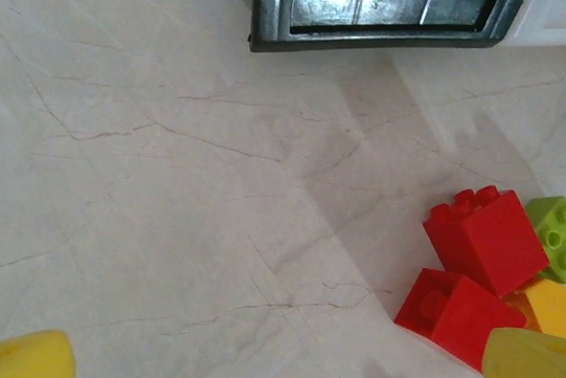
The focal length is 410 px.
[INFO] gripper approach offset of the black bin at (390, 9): 12 centimeters
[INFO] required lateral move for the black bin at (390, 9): right
